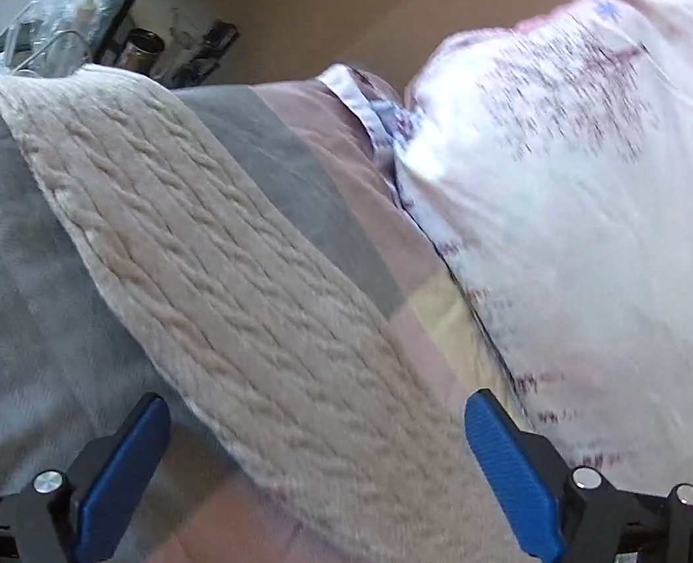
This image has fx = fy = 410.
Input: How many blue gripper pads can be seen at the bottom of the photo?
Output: There are two blue gripper pads.
Input: What's the distance between the smooth printed cotton pillow @ (x=620, y=227) and the beige knit garment @ (x=242, y=283) (cm)? No need to be exact.
Output: 23
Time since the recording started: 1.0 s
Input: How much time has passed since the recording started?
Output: 1.0 s has passed since the recording started.
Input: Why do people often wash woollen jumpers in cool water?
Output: To keep them from shrinking.
Input: Estimate the distance from the camera to pixel (x=498, y=267). [cm] No need to be exact.
Output: 25
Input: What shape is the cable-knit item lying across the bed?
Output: It is a long strip with roughly parallel sides, like a scarf or a sleeve.
Input: How far away from the viewer does the beige knit garment @ (x=242, y=283) sit (cm)? No need to be exact.
Output: 13
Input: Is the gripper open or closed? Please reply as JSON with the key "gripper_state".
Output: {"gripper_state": "open"}
